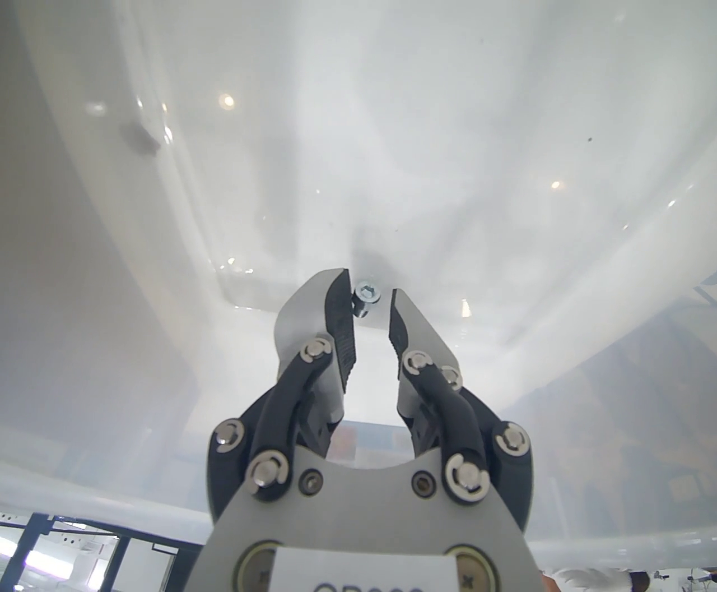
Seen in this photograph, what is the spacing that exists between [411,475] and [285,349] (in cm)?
6.0

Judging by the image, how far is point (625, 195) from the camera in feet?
0.335

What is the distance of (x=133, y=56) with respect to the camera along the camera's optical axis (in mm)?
85

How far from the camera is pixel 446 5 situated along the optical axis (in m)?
0.072

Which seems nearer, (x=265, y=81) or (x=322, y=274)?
(x=265, y=81)

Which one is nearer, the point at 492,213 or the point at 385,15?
the point at 385,15

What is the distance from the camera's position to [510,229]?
0.395ft

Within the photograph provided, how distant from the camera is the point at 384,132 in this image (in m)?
0.100

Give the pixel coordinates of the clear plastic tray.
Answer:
[448,168]

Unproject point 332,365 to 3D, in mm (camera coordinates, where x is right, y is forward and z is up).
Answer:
(-7, 93, -24)

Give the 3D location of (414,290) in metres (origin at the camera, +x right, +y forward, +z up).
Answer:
(0.037, 0.157, 0.004)

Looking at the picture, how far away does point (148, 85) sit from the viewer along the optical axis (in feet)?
0.305

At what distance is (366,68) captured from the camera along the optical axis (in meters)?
0.087

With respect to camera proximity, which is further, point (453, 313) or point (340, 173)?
point (453, 313)

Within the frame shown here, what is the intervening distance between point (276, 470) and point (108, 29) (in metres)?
0.143

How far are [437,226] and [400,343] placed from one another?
57 mm

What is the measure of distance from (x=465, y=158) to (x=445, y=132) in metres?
0.013

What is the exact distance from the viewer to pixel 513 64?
0.081 m

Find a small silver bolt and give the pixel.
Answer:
[366,300]
